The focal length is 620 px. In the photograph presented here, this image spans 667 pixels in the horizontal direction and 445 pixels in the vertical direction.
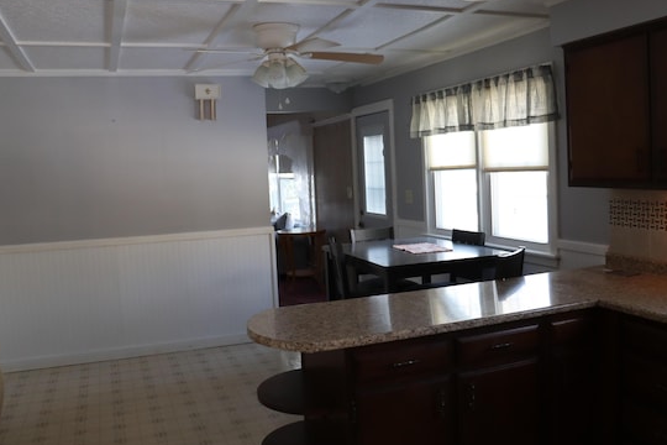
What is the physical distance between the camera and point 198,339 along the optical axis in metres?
5.26

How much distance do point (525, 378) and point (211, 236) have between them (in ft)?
10.8

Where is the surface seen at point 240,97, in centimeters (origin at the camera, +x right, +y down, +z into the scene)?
(-79, -106, 529)

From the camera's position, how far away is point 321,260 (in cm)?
743

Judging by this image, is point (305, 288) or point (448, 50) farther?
point (305, 288)

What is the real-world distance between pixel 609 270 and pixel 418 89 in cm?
257

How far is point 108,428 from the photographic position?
12.2ft

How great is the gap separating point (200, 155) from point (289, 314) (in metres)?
2.94

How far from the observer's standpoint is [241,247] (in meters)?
5.35

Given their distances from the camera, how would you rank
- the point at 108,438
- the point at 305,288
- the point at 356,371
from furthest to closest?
the point at 305,288, the point at 108,438, the point at 356,371

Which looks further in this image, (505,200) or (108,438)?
(505,200)

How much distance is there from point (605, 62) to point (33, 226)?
4.15m

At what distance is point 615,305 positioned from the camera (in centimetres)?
259

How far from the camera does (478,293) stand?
2.87 meters

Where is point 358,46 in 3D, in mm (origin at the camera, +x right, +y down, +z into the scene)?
(178, -1235, 4347)

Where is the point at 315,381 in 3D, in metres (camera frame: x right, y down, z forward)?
(-0.07, 0.64, 2.53)

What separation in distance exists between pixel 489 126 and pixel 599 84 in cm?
133

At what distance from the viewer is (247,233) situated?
535cm

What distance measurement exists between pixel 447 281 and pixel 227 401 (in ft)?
6.78

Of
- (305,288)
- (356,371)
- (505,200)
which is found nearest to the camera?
(356,371)

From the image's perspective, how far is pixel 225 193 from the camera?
17.3 ft

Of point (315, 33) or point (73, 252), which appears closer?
point (315, 33)

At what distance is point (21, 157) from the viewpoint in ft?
15.7
